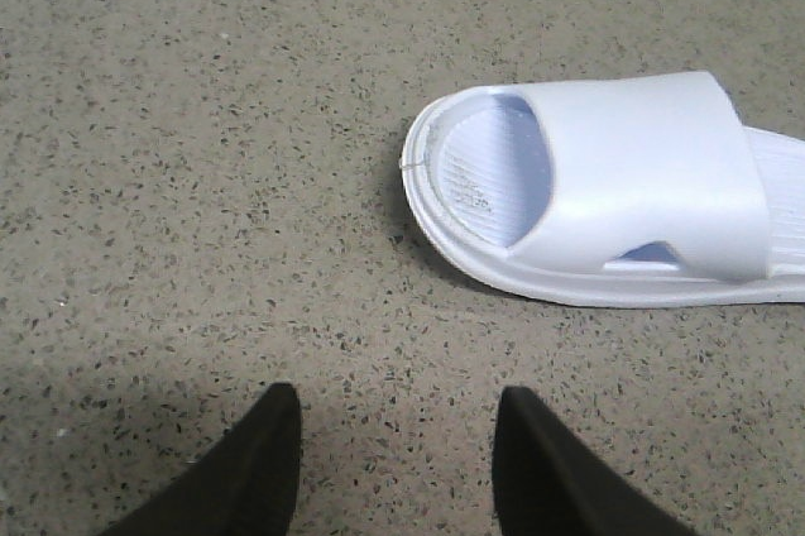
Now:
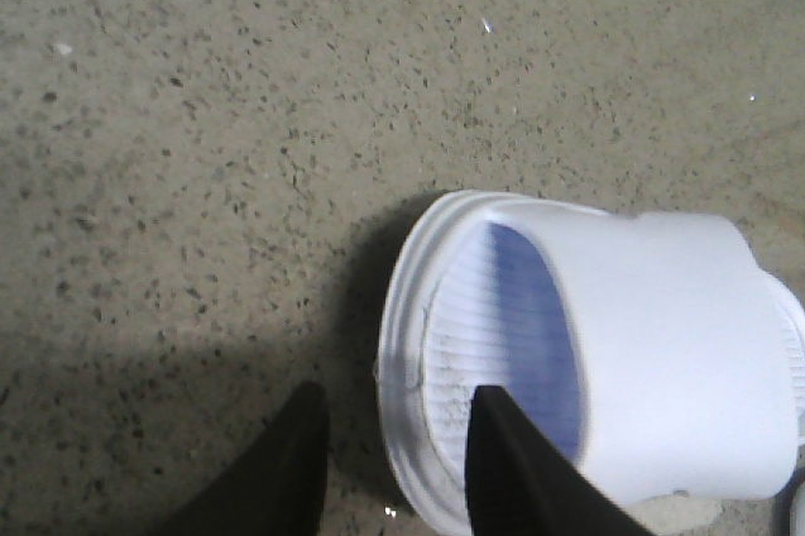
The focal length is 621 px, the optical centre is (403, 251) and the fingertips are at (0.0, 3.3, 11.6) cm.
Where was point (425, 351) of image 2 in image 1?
[436, 155]
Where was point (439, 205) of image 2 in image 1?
[457, 92]
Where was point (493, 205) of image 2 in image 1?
[498, 87]
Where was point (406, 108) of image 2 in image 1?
[442, 55]
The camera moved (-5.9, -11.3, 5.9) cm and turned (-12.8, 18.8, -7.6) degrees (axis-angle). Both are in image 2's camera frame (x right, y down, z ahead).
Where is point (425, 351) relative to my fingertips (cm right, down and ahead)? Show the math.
In image 1: (436, 155)
Lens distortion: small
Without the rotation = (436, 155) rotated by (12.8, -18.8, 7.6) degrees = (247, -10)
Disparity in y = -10 - 351 = -361 px
Pixels from centre = -10 - 251 = -261 px
Depth = (focal length * move down - pixels from centre * move ahead) / disparity = (621 * (-11.3) - (-261) * 5.9) / (-361) = (-7017.3 - (-1539.9)) / (-361) = -5477.4 / (-361) = 15.2 cm
Right of the camera = (x - centre x) * depth / focal length = (425 - 403) * 15.2 / 621 = 0.5 cm
Down from the camera = (y - centre y) * depth / focal length = (351 - 251) * 15.2 / 621 = 2.4 cm
Offset = (right, down, depth) - fingertips = (0.5, 2.4, 15.2) - (0.0, 3.3, 11.6) = (0.5, -0.9, 3.6) cm
If I closed now, would that point be between the fingertips? no
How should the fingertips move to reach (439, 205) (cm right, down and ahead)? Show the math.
In image 1: (457, 92)
Lens distortion: small
Without the rotation = (457, 92) rotated by (12.8, -18.8, 7.6) degrees = (279, -78)
Disparity in y = -78 - 205 = -283 px
Pixels from centre = -78 - 251 = -329 px
Depth = (focal length * move down - pixels from centre * move ahead) / disparity = (621 * (-11.3) - (-329) * 5.9) / (-283) = (-7017.3 - (-1941.1)) / (-283) = -5076.2 / (-283) = 17.9 cm
Right of the camera = (x - centre x) * depth / focal length = (439 - 403) * 17.9 / 621 = 1.0 cm
Down from the camera = (y - centre y) * depth / focal length = (205 - 251) * 17.9 / 621 = -1.3 cm
Offset = (right, down, depth) - fingertips = (1.0, -1.3, 17.9) - (0.0, 3.3, 11.6) = (1.0, -4.6, 6.3) cm
If I closed now, would that point be between the fingertips? no
